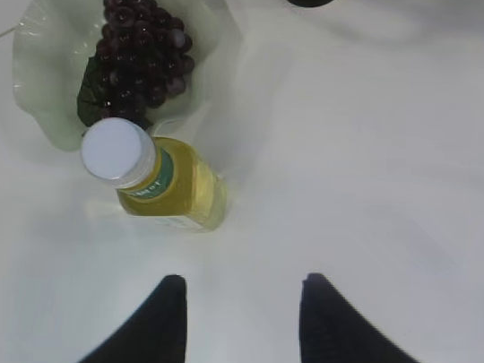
Aligning the TCP with the bottle seen at 176,180 requires a shift to the left.
Only counting the approach direction, the bottle seen at 176,180 is forward of the fingertip plane by 196 mm.
